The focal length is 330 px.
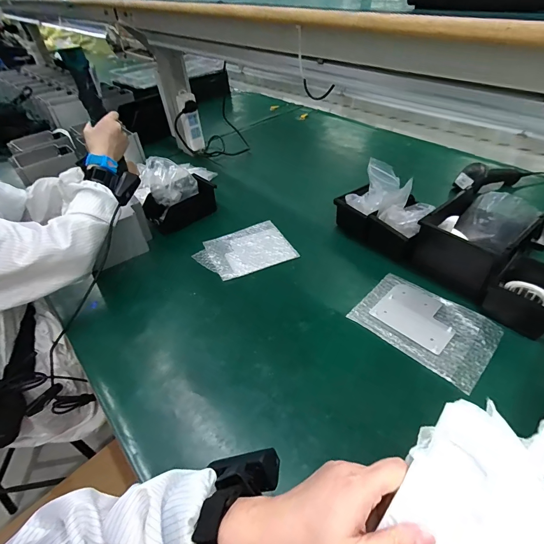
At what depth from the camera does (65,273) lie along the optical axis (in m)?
0.58

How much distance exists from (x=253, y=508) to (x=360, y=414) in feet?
0.89

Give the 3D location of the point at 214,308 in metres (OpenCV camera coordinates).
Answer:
(-0.117, 0.074, 0.669)

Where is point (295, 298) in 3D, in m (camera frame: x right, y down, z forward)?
(0.046, 0.053, 0.656)

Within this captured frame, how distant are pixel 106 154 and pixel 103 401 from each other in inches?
19.25

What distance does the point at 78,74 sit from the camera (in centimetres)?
63.3

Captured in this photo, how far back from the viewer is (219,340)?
61.1 centimetres

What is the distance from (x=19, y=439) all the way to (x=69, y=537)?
0.60 m

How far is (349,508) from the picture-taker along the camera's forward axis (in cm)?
23.5

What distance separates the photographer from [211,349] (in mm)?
599

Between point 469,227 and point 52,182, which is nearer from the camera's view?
point 469,227

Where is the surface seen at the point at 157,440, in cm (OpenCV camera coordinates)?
(-16.2, 23.7, 46.6)

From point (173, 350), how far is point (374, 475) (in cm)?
43.4

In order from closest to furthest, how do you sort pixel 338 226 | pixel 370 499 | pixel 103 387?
pixel 370 499 < pixel 103 387 < pixel 338 226

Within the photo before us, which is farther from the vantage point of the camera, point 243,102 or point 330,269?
point 243,102

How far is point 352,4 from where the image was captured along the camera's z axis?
857mm

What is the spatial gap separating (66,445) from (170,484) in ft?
3.58

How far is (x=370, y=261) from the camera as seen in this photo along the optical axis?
0.71 m

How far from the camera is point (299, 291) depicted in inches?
26.27

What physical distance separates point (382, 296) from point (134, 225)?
21.60 inches

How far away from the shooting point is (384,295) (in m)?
0.64

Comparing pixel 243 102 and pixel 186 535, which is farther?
pixel 243 102

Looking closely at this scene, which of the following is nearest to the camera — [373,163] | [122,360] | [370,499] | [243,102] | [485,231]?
[370,499]
